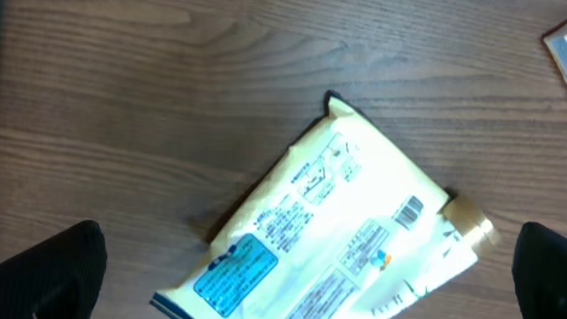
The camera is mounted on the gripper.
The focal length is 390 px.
The along-axis distance from the fingertips to the packet at pixel (348, 237) works out to 16.1 centimetres.
The lateral offset of the packet at pixel (348, 237) from the gripper fingertips is 3.6 centimetres to the right.
